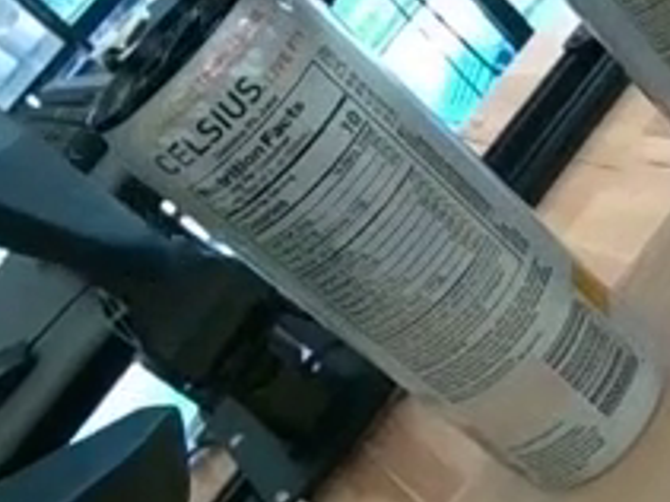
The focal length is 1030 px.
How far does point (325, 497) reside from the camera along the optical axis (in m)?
0.66

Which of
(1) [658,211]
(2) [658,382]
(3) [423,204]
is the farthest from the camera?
(1) [658,211]

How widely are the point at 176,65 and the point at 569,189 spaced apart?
49.8 centimetres

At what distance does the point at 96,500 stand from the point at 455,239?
6.26 inches

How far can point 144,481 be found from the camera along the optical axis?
0.317 ft

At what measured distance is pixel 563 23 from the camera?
83.5 centimetres

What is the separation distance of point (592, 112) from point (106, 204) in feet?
1.69

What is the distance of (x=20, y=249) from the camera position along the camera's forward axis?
24.6cm

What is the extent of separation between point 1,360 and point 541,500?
917 millimetres

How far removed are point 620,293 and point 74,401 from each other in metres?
0.80

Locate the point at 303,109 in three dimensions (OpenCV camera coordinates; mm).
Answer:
(-6, -30, 220)

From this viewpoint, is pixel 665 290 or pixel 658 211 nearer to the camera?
pixel 665 290

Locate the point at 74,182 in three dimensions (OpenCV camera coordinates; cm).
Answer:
(-6.1, -1.6, 25.9)

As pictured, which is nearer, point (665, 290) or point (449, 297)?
point (449, 297)

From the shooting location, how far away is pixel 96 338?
1030 mm

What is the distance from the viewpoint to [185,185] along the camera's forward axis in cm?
22.2

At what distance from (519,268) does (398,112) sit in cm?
4.9

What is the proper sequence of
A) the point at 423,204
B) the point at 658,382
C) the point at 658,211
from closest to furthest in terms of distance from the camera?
the point at 423,204 → the point at 658,382 → the point at 658,211

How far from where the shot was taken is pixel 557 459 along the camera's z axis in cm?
27.5

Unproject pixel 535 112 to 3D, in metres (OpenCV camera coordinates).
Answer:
(0.148, -0.101, 0.742)

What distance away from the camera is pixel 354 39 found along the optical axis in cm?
22.9

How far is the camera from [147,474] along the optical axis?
97mm
